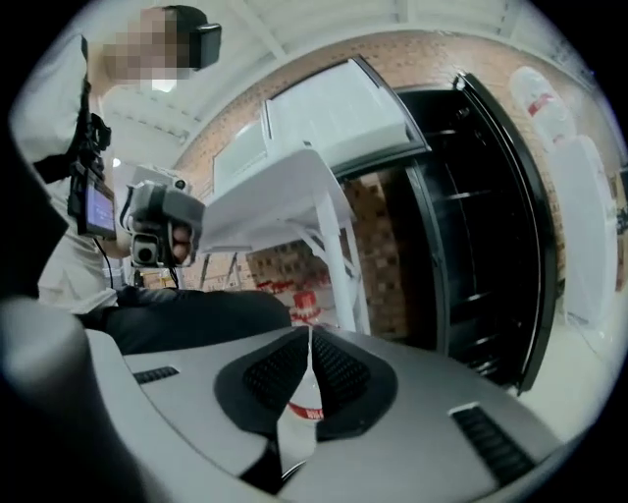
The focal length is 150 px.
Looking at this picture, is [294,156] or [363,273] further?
[363,273]

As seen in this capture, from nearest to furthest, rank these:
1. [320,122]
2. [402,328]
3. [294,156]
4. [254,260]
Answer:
[294,156] < [320,122] < [402,328] < [254,260]

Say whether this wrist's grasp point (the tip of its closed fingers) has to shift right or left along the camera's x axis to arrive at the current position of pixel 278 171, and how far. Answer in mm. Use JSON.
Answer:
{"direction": "left", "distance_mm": 42}

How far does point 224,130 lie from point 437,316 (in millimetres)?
1935

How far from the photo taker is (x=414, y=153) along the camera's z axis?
254 millimetres

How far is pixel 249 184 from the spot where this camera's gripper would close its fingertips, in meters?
0.208

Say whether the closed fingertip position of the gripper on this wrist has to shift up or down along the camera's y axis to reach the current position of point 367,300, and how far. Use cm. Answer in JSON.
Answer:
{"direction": "down", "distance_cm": 19.2}

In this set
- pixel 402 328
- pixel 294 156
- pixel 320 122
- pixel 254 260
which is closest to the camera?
pixel 294 156

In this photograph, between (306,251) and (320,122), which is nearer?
(320,122)

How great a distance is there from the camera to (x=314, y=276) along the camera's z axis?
2.658 ft

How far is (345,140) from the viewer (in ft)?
0.872

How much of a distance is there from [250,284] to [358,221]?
0.824m

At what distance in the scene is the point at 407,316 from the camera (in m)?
0.620

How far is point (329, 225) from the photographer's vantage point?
272 mm

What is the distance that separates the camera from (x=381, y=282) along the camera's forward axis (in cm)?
67.4

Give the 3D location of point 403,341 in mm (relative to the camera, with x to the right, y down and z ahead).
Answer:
(464, 458, 618)

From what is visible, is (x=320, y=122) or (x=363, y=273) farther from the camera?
(x=363, y=273)

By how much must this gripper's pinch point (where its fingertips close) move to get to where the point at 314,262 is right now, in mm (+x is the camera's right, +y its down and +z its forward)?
(18, 11, 702)

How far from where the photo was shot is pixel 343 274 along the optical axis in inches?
10.68

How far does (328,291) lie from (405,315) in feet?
1.397

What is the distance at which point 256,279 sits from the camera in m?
0.980

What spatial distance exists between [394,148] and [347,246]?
0.452 meters

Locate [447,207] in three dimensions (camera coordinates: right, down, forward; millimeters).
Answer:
(519, -166, 442)

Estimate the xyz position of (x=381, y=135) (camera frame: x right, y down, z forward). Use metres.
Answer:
(0.144, -0.242, 0.248)

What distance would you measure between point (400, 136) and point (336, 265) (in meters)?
0.313

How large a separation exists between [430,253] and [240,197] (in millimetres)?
403

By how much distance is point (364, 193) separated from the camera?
0.689 meters
